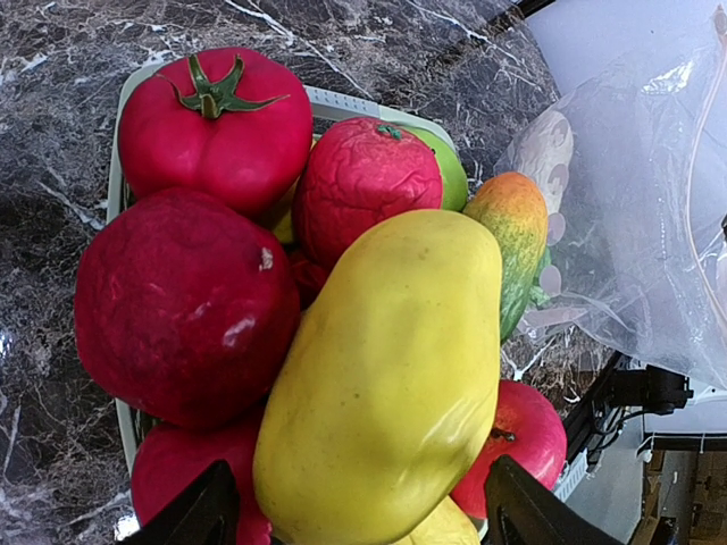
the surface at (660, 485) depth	225.4 cm.
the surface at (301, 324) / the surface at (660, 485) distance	383.9 cm.
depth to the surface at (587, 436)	48.9 cm.
